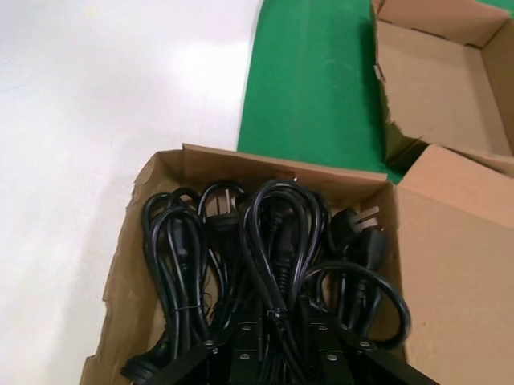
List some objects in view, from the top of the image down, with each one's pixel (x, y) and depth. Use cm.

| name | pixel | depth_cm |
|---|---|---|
| brown cardboard box | [444, 68] | 43.2 |
| brown cardboard box | [449, 224] | 28.5 |

